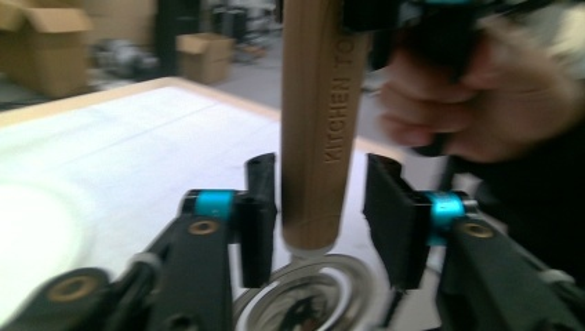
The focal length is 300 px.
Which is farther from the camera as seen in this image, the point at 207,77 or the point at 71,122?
the point at 207,77

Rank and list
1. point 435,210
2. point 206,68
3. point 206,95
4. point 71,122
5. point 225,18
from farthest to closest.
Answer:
point 225,18 → point 206,68 → point 206,95 → point 71,122 → point 435,210

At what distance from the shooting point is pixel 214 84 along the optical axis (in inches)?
107.40

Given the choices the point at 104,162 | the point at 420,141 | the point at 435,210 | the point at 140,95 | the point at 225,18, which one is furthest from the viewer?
the point at 225,18

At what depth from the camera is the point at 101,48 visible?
222.0cm

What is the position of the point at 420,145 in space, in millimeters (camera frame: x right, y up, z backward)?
(75, 12, -175)

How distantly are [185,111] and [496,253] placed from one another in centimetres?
55.8

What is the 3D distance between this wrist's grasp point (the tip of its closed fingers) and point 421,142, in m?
0.09

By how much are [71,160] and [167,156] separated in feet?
0.36

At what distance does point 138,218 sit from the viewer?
30.4 cm

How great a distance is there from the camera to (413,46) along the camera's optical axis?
153 millimetres

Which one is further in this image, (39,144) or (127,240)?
(39,144)

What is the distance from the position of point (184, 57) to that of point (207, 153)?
2.44 m

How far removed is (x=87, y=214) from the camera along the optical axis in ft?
0.97

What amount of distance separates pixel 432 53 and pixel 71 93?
2377 millimetres

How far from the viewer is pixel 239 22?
355.3 cm

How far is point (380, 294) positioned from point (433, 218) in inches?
9.11

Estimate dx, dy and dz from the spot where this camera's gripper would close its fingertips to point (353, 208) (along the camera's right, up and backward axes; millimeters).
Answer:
(69, -49, -273)

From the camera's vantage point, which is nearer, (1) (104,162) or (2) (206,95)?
(1) (104,162)

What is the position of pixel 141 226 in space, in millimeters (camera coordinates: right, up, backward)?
(-150, -61, -295)

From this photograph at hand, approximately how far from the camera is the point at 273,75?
3.37 meters

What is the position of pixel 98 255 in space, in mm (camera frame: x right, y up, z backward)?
(-169, -79, -258)

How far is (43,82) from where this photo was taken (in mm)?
1808

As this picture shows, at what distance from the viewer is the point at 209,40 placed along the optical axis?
252.3 centimetres

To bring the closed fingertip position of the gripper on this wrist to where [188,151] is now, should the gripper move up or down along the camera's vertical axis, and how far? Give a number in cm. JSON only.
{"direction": "up", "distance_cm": 2.8}

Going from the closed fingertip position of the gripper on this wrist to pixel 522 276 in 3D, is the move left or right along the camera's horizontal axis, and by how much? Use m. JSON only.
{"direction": "right", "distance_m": 0.033}

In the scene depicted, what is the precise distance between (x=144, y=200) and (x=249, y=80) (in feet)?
9.29
